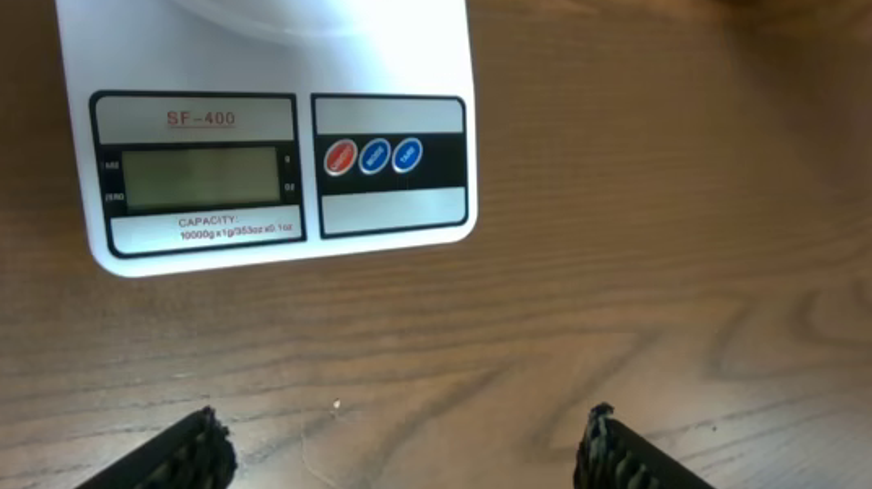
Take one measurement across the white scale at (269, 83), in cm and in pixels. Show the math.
Real span ≈ 15.1 cm
Opposite edges: (72, 125), (471, 85)
Apparent span = √((471 - 72)² + (125 - 85)²) = 401 px
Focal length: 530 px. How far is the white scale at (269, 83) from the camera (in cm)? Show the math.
Depth = focal length · real span / apparent span = 530 · 15.1 / 401 = 20.0 cm
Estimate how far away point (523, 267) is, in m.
0.266
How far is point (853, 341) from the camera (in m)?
0.397
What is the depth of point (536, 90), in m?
0.270
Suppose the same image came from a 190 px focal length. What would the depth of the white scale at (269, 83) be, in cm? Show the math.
Depth = focal length · real span / apparent span = 190 · 15.1 / 401 = 7.2 cm
